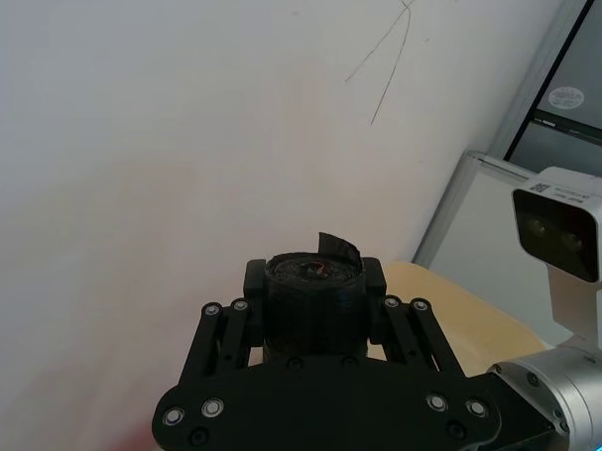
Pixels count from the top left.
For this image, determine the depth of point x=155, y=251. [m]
0.248 metres
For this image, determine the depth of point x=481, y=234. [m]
0.927 metres
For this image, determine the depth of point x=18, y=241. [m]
0.175 metres
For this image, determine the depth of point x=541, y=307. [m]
0.933 metres
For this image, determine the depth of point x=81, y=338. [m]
0.234 metres
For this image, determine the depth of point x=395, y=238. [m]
0.768 metres
